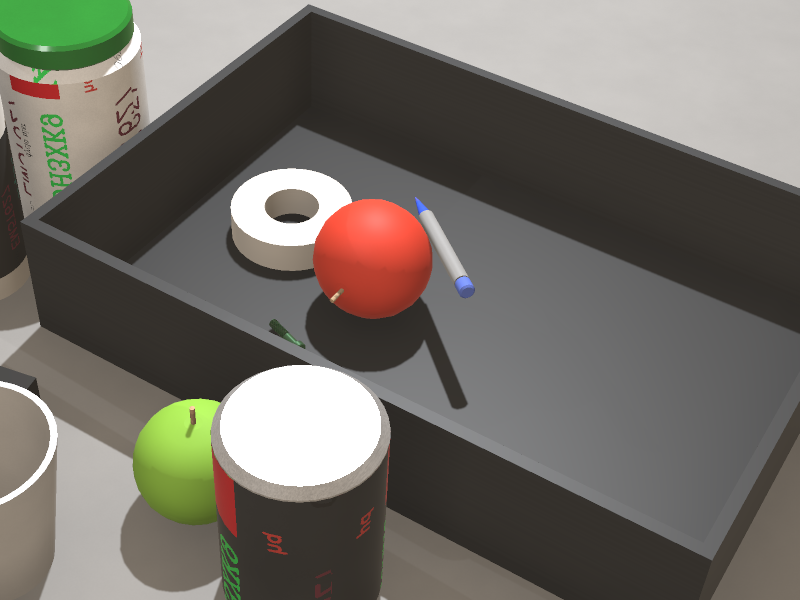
The distance between the lens and the jar near <68, 88> is seventy-one centimetres.
Comparing how far the can near <301, 486> and the bolt near <285, 333> are from the camera, the farther is the bolt.
The spot at <174, 144> lies at roughly seventy-eight centimetres from the camera.
Straight-line distance, the bolt near <285, 333> to the jar near <68, 88>: seventeen centimetres.
The camera's distance to the spot at <518, 173> is greater than its distance to the spot at <499, 433> by fourteen centimetres.
From where the picture was taken, the spot at <73, 35> is about seventy centimetres away.
The camera depth at the spot at <423, 311> is seventy-six centimetres.
Measured from the camera, the spot at <240, 565> is fifty-eight centimetres away.
